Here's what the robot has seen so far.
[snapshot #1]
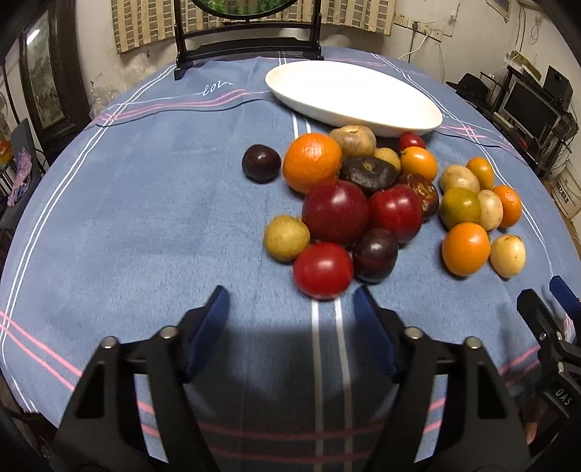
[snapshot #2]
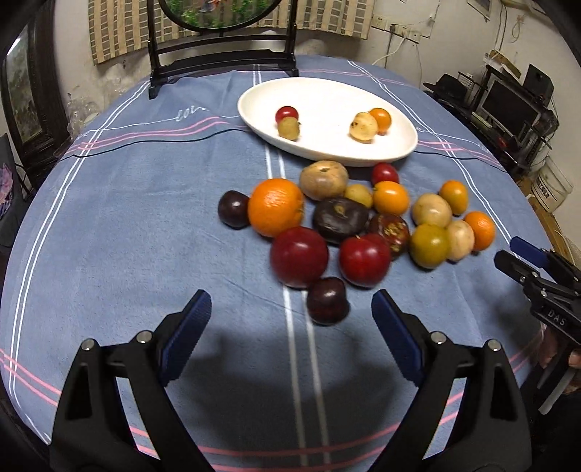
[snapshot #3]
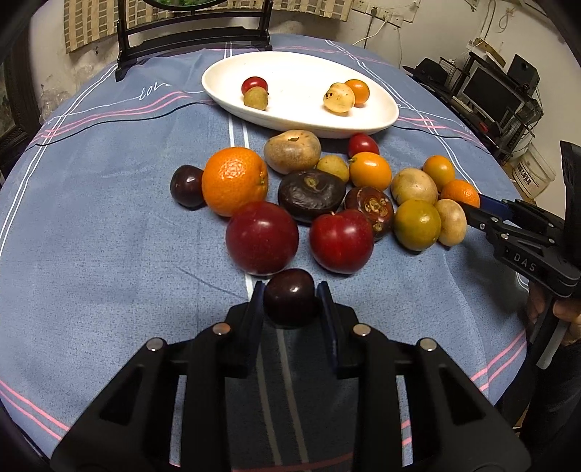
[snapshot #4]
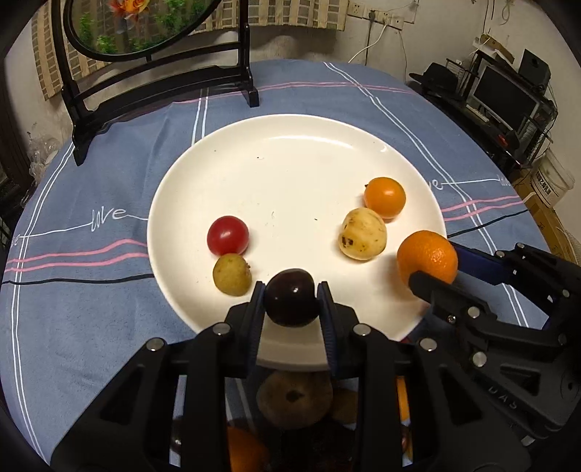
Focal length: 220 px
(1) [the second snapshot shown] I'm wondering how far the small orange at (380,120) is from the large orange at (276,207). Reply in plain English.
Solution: Measured in 3D, the distance from the large orange at (276,207) to the small orange at (380,120) is 22.9 cm.
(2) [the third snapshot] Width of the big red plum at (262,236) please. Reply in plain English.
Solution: The physical width of the big red plum at (262,236) comes out to 3.9 cm.
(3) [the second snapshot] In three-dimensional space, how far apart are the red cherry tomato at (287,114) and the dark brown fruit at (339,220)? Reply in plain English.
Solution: From the red cherry tomato at (287,114) to the dark brown fruit at (339,220) it is 16.3 cm.
